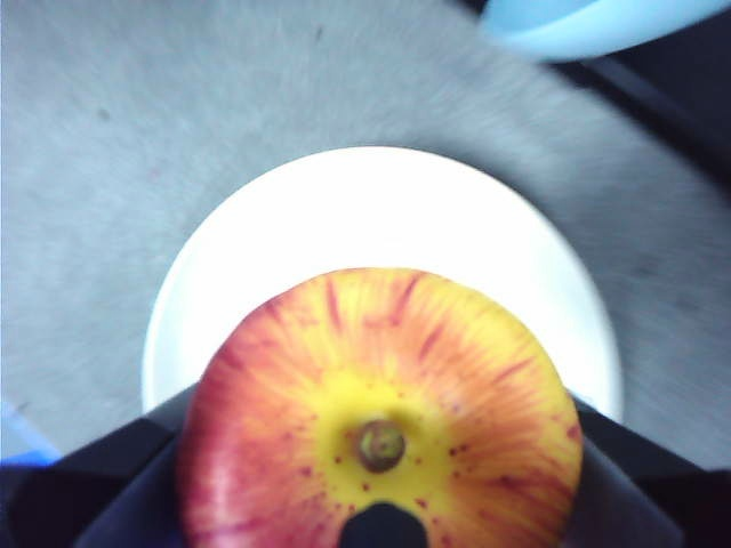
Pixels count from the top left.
Prompt: Find the distance between the apple located at x=383, y=428 and the camera. Roughly is fine. Say it as you would aloud.
Response: Eighty-two millimetres.

Prompt: Between the yellow plate located at x=377, y=240 and the apple located at x=383, y=428, what's the distance? Roughly is fine. Say it as you would aloud.
Response: One hundred seventy-one millimetres.

Prompt: Quick sanity check: the yellow plate located at x=377, y=240 more than 400 millimetres out from the camera? True or false?
Response: False.

Prompt: Which is more close to camera, point x=658, y=123 or the table located at x=138, y=150?
Response: Point x=658, y=123.

Prompt: How far is point x=465, y=411 from where the picture was taken? Roughly is fine. Say it as you would aloud.
Response: Eighty-four millimetres.

Prompt: From the table located at x=138, y=150, how far is point x=378, y=155? Roughly is fine. Say it as you would aloud.
Response: One hundred thirty-two millimetres.

Prompt: Which is the more faraway one, point x=378, y=155 or point x=537, y=427?
Response: Point x=378, y=155.

Prompt: What's the camera's distance to point x=399, y=425? Roughly is fine. Say it as you would aloud.
Response: Eighty-four millimetres.

